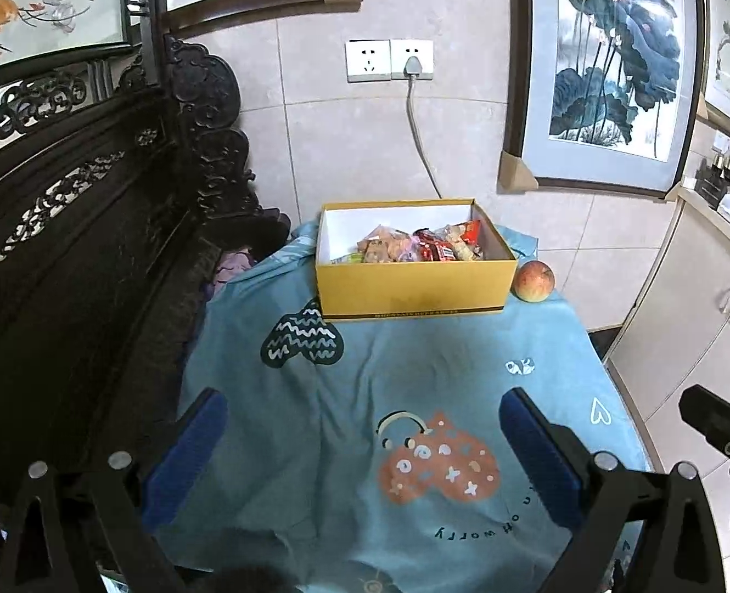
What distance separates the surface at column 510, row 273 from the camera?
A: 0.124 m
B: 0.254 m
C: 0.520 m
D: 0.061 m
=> C: 0.520 m
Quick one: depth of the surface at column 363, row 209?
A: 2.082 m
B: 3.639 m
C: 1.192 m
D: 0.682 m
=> D: 0.682 m
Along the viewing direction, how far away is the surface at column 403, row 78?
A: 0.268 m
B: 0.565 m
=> B: 0.565 m
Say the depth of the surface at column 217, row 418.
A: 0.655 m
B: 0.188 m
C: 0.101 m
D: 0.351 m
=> C: 0.101 m
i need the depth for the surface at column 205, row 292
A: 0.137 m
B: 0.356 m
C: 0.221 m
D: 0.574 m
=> D: 0.574 m
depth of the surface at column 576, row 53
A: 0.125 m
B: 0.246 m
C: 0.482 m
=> C: 0.482 m
